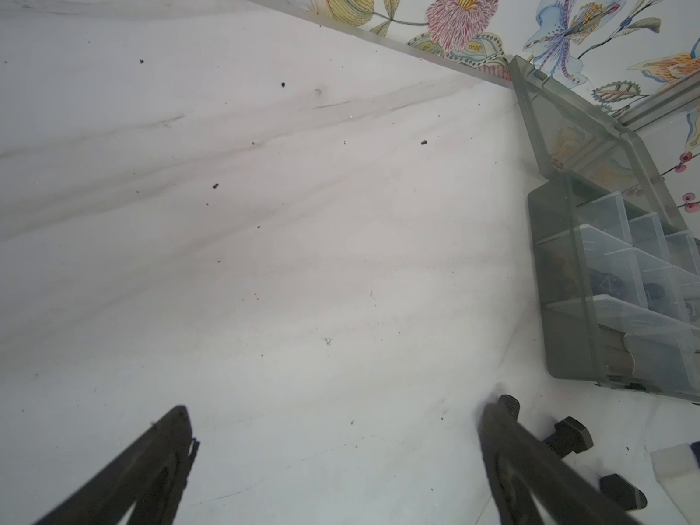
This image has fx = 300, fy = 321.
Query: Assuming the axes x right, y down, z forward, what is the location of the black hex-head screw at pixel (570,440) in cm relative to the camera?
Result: (19.2, 14.3, 24.3)
